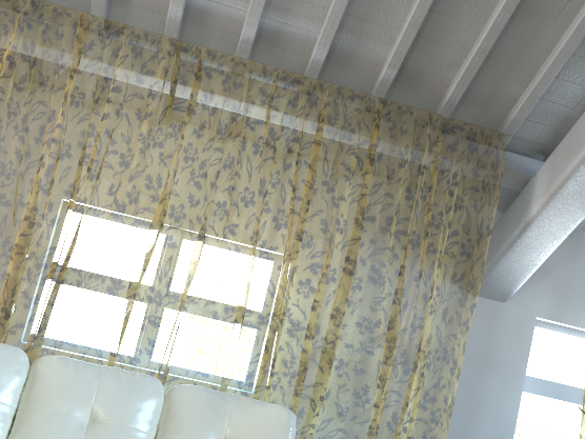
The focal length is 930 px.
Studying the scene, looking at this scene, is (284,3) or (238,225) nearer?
(284,3)

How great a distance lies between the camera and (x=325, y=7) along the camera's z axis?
5.21 metres

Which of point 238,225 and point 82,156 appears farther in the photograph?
point 82,156

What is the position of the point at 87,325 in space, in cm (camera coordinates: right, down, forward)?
(-232, 121, 1088)

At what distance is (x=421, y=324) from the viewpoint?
10897 mm

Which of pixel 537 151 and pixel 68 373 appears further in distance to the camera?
pixel 537 151

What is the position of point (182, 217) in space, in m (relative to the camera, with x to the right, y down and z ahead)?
(-1.30, -0.03, 11.24)

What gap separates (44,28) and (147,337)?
3.93 meters

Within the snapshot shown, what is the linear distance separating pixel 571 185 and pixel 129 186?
695 centimetres

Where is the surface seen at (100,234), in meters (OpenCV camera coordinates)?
(-2.23, 0.17, 11.11)

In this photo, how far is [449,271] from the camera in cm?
1124

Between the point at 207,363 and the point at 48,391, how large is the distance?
764 cm

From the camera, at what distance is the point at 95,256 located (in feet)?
36.1

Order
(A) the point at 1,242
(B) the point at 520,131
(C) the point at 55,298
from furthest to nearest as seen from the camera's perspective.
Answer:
(C) the point at 55,298
(A) the point at 1,242
(B) the point at 520,131

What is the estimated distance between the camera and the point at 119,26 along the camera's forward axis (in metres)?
11.5

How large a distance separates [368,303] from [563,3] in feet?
21.8

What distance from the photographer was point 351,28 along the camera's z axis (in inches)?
209

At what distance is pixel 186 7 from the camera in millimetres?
5375

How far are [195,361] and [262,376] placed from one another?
3.86 m

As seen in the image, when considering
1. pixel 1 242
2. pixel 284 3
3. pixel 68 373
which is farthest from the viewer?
pixel 1 242

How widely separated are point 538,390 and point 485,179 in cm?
509

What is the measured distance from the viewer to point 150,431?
336cm

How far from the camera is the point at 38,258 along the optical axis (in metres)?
11.2
